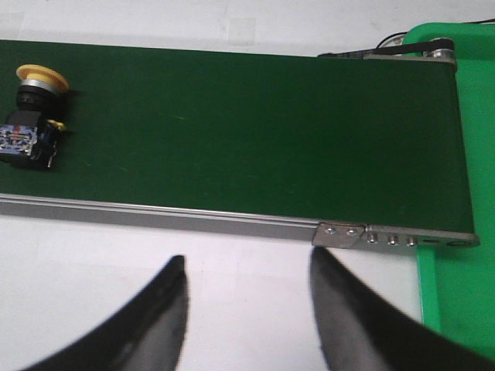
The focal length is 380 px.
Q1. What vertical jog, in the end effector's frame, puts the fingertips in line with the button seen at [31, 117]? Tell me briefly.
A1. 0.010 meters up.

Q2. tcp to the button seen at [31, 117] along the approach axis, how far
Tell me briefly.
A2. 0.194 meters from the fingertips.

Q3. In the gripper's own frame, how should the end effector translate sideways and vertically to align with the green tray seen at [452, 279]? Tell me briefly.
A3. It's 0.172 meters right and 0.126 meters down.

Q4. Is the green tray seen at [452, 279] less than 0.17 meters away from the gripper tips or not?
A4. No

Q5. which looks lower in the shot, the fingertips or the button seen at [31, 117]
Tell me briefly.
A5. In the shot, the fingertips appear lower than the button seen at [31, 117].

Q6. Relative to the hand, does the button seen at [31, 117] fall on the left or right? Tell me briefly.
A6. Left, judging by the image.

